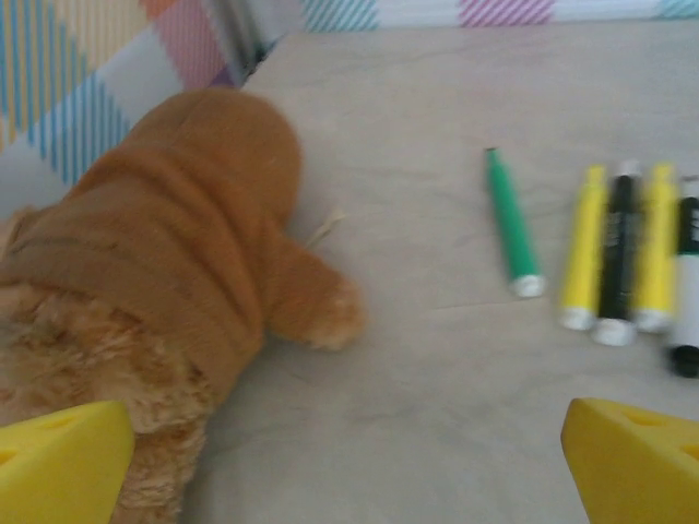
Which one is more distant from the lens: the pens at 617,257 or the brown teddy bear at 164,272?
The pens

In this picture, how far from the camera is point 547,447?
18.7 cm

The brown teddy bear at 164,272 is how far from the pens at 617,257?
22.2 cm

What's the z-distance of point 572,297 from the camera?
21.4 cm

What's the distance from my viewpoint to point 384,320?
24.2 cm

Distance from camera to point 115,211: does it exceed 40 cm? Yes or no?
No

